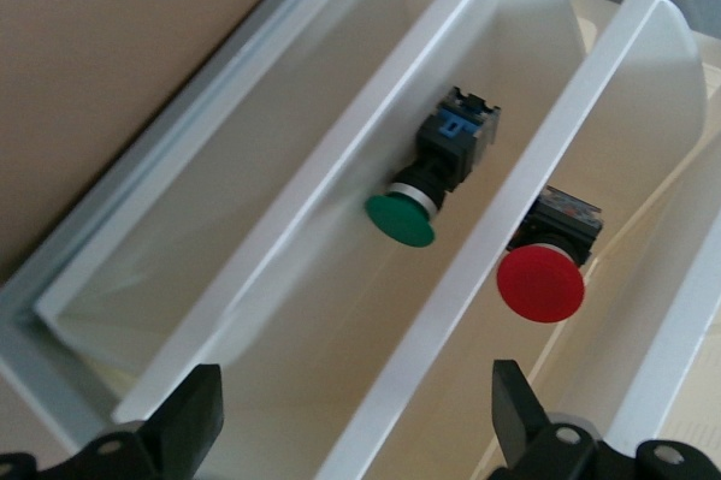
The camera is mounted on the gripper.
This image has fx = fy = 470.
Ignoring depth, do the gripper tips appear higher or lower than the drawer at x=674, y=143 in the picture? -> Lower.
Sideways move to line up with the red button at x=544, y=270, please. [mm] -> Right by 78 millimeters.
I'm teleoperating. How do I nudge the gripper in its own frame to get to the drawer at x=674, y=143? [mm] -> Right by 154 millimeters, up by 82 millimeters, forward by 76 millimeters.
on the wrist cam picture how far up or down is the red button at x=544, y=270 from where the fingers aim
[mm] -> Up by 27 millimeters.
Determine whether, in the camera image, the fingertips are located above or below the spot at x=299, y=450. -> Above.
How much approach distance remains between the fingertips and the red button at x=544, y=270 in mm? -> 40 millimeters.
